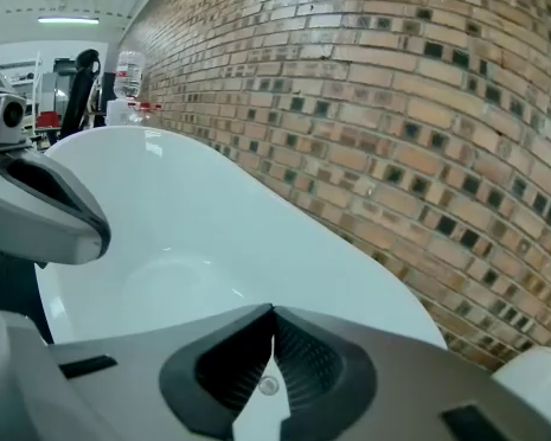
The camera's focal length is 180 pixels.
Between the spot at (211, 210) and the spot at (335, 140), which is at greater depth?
My answer is the spot at (211, 210).

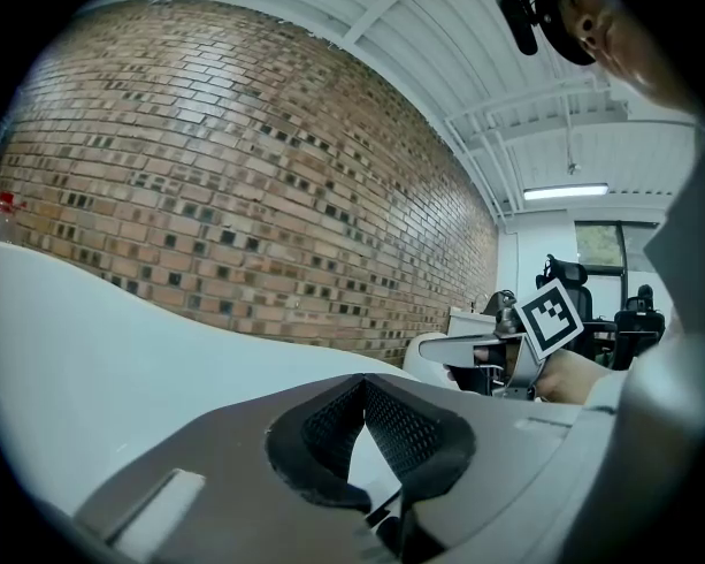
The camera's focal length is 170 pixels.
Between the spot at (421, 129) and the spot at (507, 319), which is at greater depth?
My answer is the spot at (421, 129).

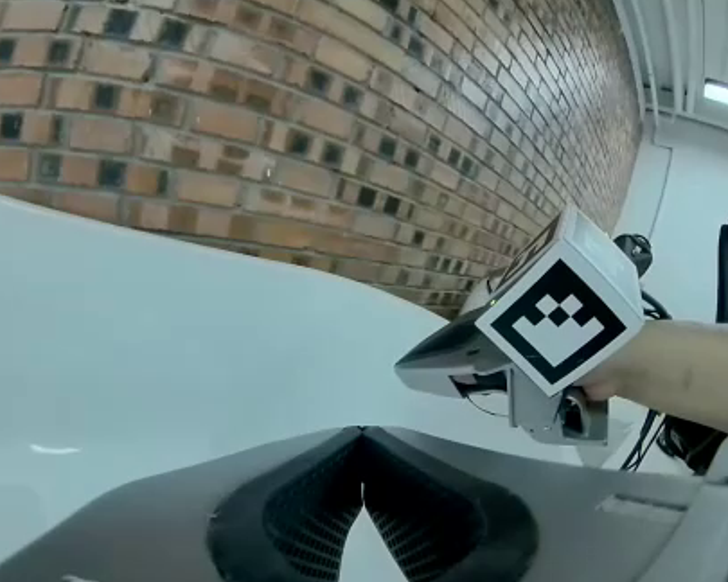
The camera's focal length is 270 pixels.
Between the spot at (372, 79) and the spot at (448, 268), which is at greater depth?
My answer is the spot at (448, 268).

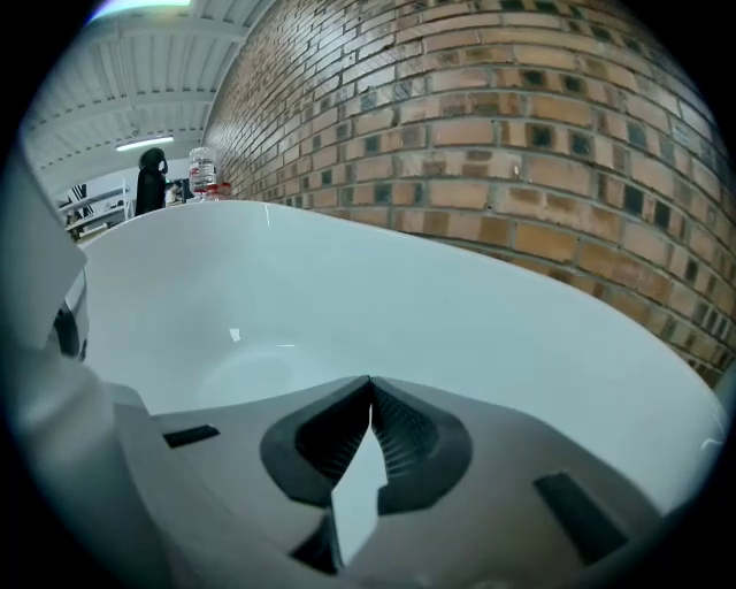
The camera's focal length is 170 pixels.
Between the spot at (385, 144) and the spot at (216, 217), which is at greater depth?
My answer is the spot at (216, 217).

